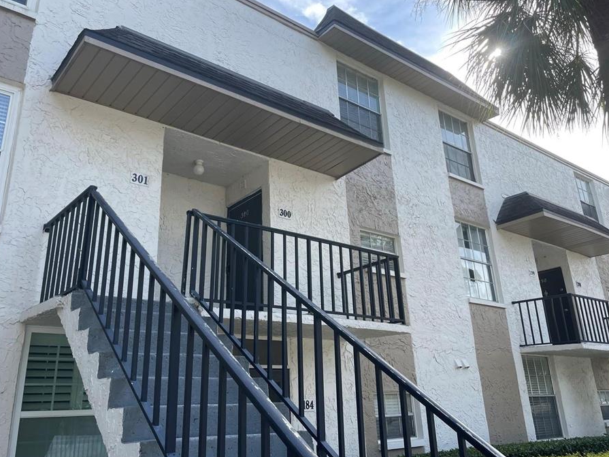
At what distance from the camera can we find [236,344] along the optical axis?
155 inches

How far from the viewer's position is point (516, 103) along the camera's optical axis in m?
7.69

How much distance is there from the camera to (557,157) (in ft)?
47.9

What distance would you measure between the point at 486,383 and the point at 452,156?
4.83 metres

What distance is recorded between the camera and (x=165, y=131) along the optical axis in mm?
6563

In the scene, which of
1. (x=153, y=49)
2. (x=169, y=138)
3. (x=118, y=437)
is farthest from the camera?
(x=169, y=138)

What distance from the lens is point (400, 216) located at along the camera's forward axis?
9.14 m

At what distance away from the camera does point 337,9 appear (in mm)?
9194

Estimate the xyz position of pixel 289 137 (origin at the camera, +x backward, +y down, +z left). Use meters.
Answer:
(-7.02, -1.28, 0.21)

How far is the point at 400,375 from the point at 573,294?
334 inches

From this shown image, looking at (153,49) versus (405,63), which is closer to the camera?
(153,49)

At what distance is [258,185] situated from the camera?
7687 millimetres

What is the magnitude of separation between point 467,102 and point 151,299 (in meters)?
9.90

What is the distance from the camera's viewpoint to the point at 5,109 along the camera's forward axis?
5.40 metres

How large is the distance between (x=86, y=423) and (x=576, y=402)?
33.5ft

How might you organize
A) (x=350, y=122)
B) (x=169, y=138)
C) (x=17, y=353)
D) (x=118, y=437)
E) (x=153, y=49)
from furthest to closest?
(x=350, y=122) > (x=169, y=138) > (x=153, y=49) > (x=17, y=353) > (x=118, y=437)

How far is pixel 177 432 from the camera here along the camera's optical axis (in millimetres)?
3370

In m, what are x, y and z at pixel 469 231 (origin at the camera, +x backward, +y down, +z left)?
(-10.68, 0.07, -3.51)

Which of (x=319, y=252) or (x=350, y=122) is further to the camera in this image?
(x=350, y=122)

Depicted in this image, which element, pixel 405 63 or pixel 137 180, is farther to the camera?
pixel 405 63

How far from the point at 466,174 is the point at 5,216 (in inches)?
366

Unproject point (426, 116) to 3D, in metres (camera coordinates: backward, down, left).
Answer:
(-10.66, -2.39, -2.62)

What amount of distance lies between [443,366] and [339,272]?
8.44 feet
